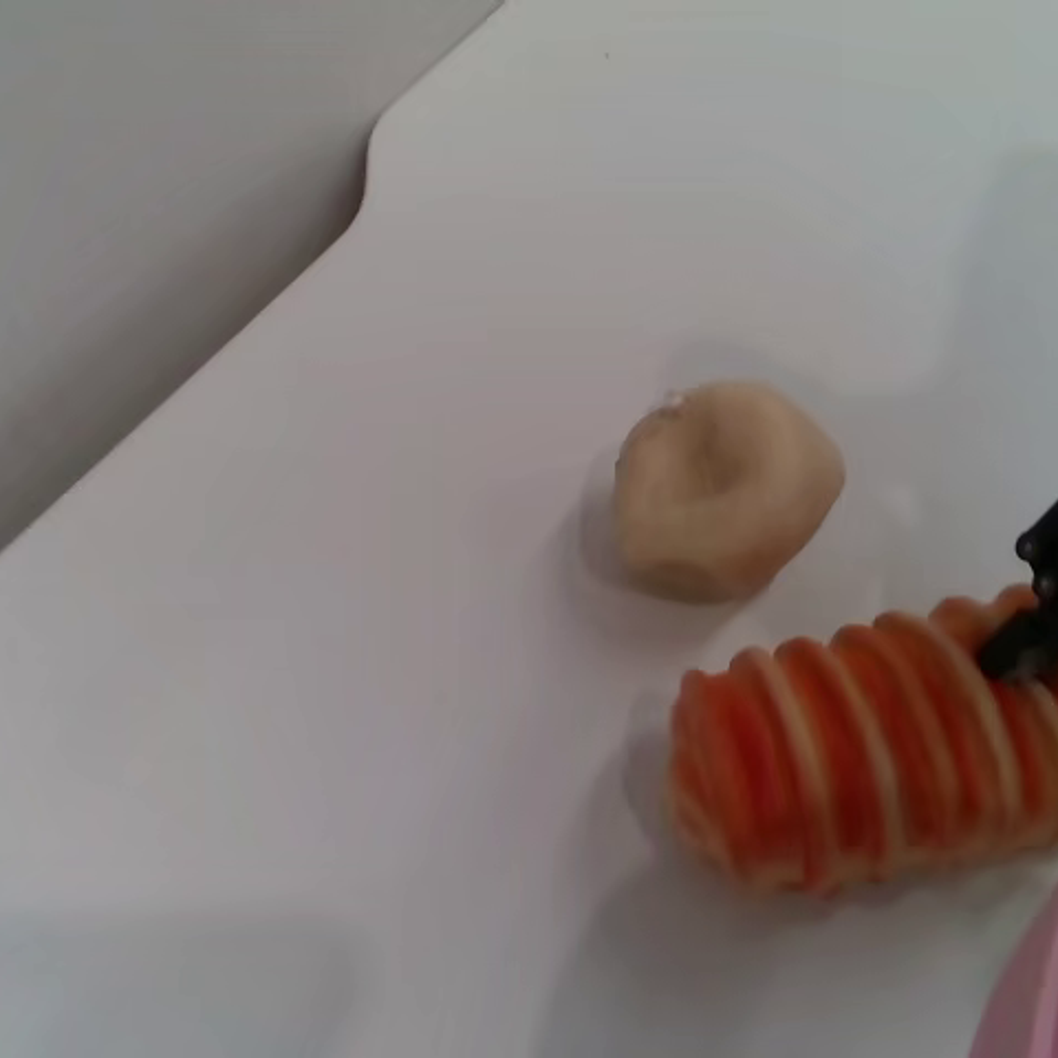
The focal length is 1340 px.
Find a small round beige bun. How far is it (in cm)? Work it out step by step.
Position in the image: (728, 474)
Edge pixels: (632, 578), (794, 406)
Apparent span = √((794 - 632)² + (578 - 406)²) = 236 px
Physical span ≈ 6.1 cm
Distance = focal length × physical span / apparent span = 1340 × 6.1 / 236 = 34.6 cm
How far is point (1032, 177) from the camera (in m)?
0.477
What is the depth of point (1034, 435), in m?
0.409
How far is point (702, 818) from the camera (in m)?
0.294
